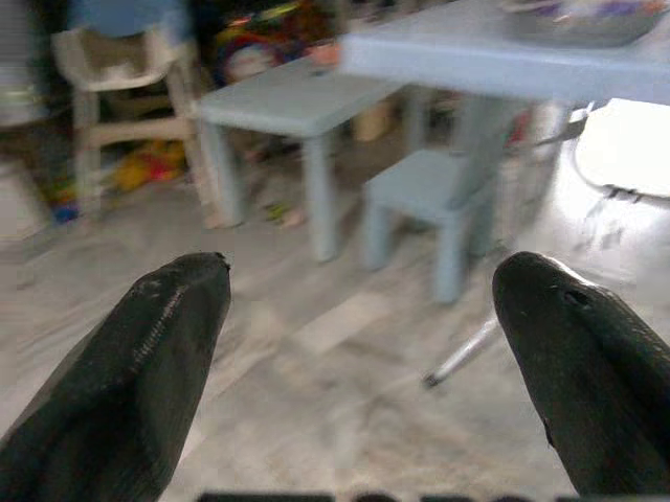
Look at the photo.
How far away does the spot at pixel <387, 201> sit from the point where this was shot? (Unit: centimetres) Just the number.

112.2

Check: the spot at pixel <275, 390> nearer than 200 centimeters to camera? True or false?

True

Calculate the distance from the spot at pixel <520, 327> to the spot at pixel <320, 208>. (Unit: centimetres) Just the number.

111.8

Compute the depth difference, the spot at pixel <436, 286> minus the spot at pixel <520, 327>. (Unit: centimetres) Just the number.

104.5

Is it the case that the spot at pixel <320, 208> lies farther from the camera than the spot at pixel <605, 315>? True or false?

True

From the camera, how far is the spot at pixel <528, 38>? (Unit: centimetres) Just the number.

46.1

